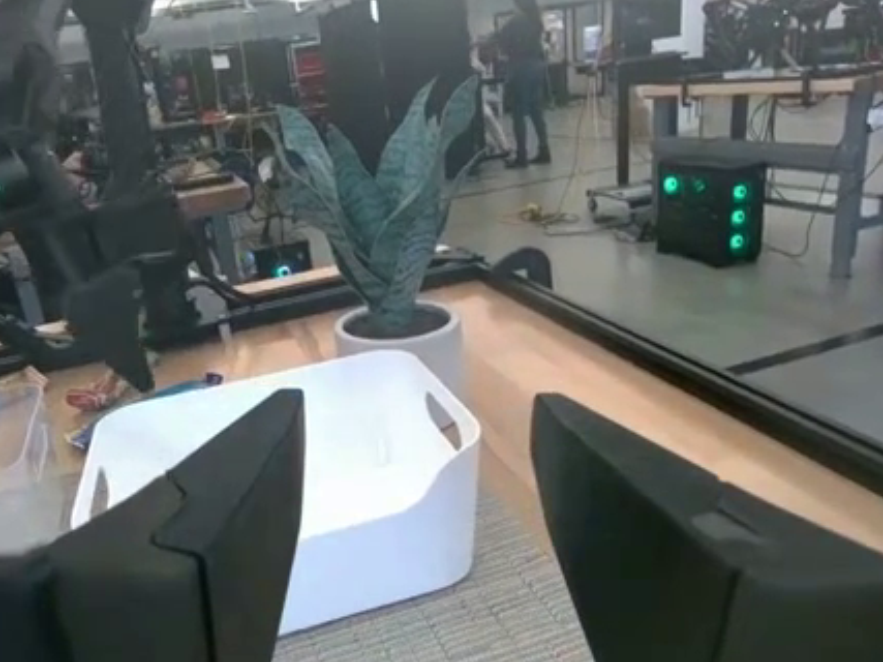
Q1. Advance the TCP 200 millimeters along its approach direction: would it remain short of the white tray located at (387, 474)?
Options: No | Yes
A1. Yes

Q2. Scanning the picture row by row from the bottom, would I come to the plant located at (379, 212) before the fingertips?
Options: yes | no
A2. no

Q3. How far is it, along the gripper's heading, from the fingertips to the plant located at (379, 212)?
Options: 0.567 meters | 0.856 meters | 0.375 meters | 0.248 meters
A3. 0.375 meters

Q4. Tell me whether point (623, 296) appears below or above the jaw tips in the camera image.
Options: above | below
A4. above

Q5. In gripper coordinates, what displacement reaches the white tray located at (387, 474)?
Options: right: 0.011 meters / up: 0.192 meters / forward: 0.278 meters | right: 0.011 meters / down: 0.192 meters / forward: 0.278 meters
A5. right: 0.011 meters / down: 0.192 meters / forward: 0.278 meters

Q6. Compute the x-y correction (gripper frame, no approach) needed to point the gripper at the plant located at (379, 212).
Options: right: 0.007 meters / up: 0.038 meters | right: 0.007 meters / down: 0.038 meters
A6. right: 0.007 meters / down: 0.038 meters

